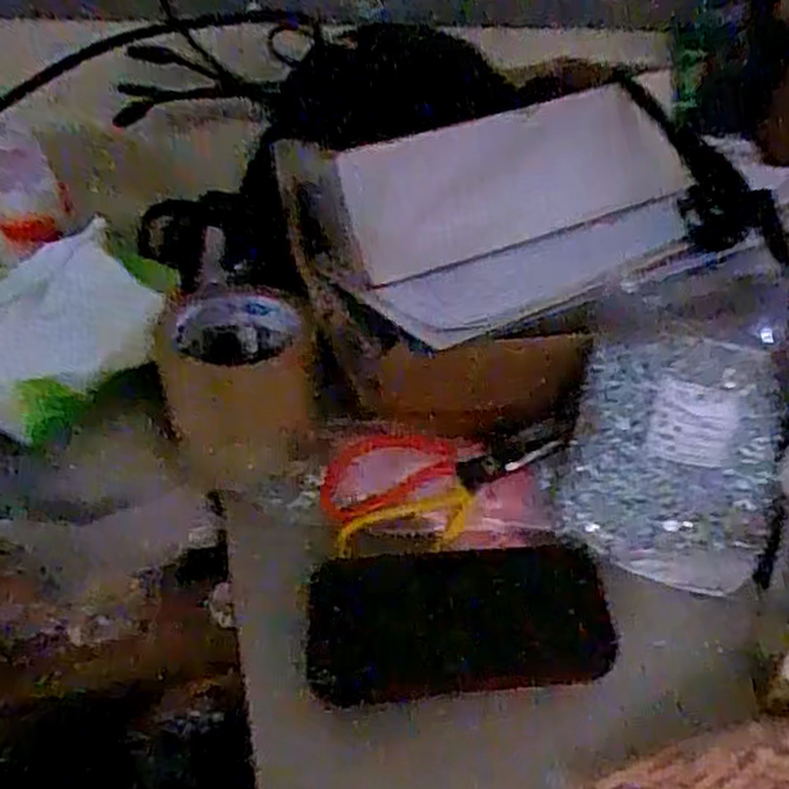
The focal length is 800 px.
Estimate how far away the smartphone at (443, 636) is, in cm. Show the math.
Edges: (304, 634), (610, 614)
Physical span across the line of sight ≈ 19.9 cm
Span in pixels = √((610 − 304)² + (634 − 614)²) = 307 px
Distance = focal length × physical span / span in pixels = 800 × 19.9 / 307 = 51.9 cm
